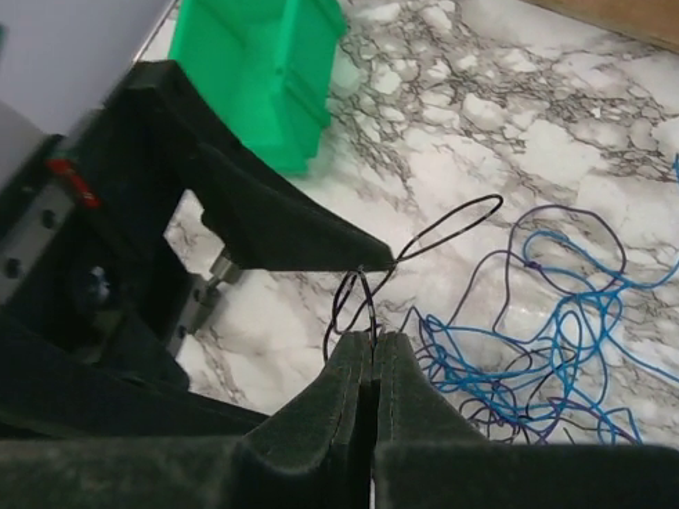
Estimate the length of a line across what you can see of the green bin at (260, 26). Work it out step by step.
Real span ≈ 13.0 cm
Edges: (175, 35), (332, 61)
Apparent span = √((332 - 175)² + (61 - 35)²) = 159 px
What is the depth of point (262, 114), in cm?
49.6
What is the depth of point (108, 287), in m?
0.19
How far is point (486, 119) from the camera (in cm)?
41.5
